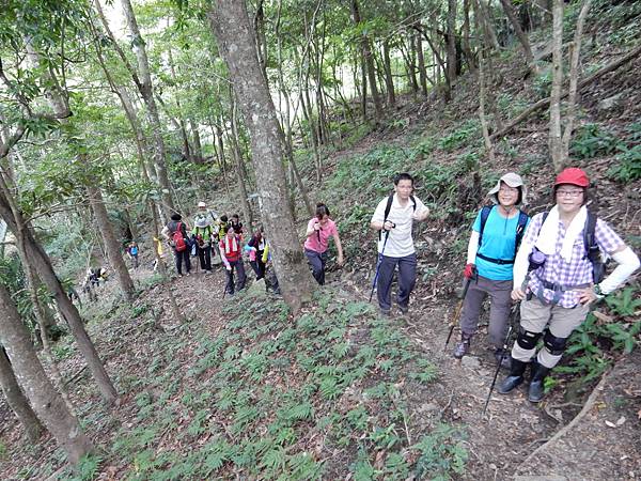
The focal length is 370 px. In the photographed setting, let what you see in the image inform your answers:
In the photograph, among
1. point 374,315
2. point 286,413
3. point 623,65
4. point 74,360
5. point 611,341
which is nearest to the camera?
point 611,341

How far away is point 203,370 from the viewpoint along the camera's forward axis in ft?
22.0

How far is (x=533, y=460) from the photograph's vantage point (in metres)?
3.16

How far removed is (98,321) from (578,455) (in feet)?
45.6

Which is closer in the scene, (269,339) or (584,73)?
(269,339)

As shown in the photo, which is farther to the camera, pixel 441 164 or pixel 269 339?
pixel 441 164

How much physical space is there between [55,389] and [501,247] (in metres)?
5.95

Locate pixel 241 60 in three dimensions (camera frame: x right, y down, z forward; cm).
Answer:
(-119, -273, 562)

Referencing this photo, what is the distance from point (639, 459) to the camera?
117 inches

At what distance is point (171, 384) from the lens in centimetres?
686

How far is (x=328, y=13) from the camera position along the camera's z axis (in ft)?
46.7

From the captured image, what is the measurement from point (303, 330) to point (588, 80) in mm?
7991

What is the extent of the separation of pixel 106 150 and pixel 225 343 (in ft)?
19.0

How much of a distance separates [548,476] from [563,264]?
177 cm

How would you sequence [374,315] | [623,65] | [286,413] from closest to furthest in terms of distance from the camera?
[286,413]
[374,315]
[623,65]

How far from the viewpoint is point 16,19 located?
4.73 m

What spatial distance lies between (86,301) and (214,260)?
10.1 m

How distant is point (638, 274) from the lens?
4.17 meters

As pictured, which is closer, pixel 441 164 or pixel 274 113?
pixel 274 113

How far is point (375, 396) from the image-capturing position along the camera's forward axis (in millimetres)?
4215

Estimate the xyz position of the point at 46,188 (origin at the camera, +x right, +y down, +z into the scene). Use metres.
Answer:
(-4.33, -0.82, 5.86)

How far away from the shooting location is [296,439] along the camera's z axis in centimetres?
434

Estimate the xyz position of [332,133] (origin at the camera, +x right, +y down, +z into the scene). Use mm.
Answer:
(718, -6275, 21672)
